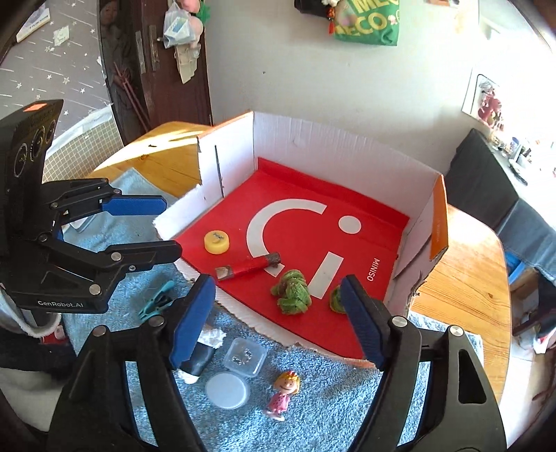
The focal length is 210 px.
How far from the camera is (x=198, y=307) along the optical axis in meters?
0.089

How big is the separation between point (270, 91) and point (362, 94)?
60.2 cm

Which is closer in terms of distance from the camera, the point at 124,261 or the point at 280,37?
the point at 124,261

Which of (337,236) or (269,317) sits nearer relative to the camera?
(269,317)

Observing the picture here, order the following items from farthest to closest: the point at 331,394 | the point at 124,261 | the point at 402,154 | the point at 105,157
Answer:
the point at 105,157 > the point at 402,154 > the point at 331,394 > the point at 124,261

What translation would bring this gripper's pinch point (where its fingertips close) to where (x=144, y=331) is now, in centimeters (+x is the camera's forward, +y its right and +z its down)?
(-6.6, -5.2, 0.6)

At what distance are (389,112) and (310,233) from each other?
1086 mm

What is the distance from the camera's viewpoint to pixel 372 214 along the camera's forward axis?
0.286 m

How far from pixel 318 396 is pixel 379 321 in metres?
0.140

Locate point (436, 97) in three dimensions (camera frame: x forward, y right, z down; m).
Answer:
(0.736, 0.831, -0.643)

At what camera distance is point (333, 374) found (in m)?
0.159

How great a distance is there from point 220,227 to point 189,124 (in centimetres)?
44.1

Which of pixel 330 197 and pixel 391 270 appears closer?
pixel 391 270

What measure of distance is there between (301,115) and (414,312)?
131.9cm

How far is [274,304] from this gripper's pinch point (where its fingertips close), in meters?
0.088

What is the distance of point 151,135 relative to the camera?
522 mm

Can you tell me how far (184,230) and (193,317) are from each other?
0.686 feet

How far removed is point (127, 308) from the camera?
0.637ft

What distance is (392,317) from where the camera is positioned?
7.3 cm

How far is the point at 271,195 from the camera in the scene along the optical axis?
1.047 ft

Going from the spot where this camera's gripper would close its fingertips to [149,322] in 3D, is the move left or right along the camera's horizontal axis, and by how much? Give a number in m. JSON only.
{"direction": "left", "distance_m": 0.052}

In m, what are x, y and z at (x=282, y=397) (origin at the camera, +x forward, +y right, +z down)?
(0.138, 0.005, 0.151)

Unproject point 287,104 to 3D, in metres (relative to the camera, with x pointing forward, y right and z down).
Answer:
(1.245, 0.070, -0.764)

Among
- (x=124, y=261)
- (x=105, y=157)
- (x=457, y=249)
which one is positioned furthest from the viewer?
(x=105, y=157)

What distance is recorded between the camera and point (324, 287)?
0.218 m

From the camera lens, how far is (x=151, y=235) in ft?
0.877

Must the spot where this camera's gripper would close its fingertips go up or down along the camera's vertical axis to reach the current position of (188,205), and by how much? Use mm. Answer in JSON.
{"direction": "up", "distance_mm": 58}
